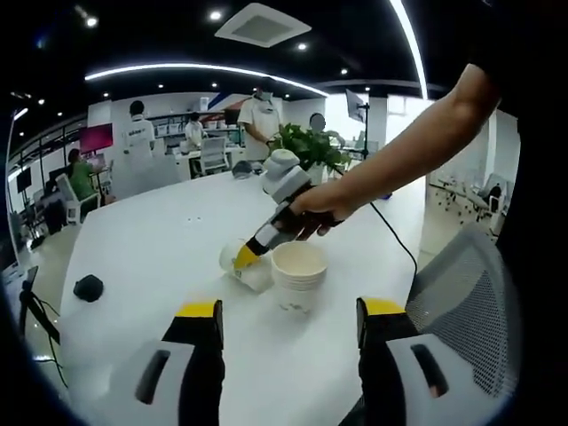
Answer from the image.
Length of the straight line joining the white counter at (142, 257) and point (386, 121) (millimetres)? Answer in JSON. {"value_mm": 6057}
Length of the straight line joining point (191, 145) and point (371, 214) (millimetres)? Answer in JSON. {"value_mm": 4018}
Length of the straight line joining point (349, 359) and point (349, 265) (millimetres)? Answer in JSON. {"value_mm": 216}
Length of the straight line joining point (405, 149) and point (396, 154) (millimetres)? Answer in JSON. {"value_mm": 16}
